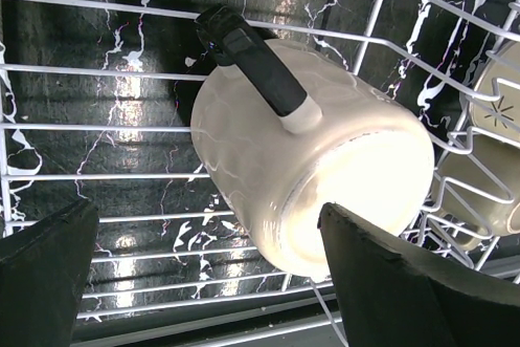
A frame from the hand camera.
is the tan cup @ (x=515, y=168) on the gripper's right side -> Yes
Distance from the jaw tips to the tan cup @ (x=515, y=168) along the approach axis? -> 8.9 centimetres in the pointing direction.
